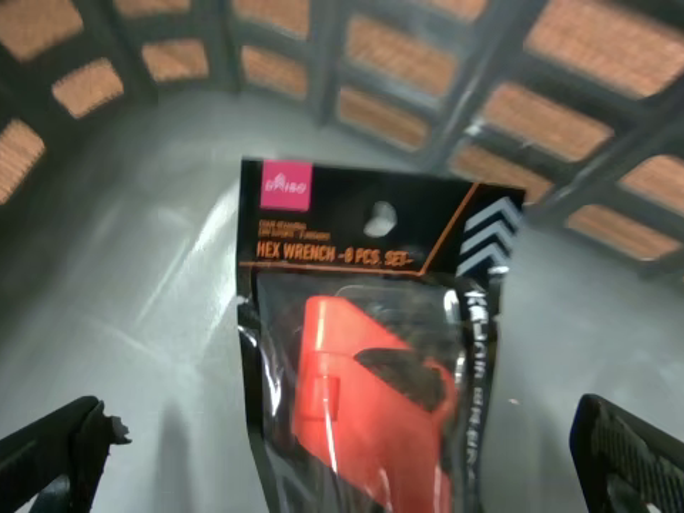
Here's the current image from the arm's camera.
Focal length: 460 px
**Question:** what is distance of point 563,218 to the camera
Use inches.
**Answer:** approximately 5.0 inches

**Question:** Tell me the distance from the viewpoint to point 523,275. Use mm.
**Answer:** approximately 143 millimeters

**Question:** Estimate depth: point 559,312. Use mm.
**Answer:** approximately 141 millimeters

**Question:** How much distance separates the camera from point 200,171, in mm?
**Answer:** approximately 147 millimeters

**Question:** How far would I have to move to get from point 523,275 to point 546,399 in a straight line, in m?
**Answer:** approximately 0.037 meters

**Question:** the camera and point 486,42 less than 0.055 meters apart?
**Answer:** no

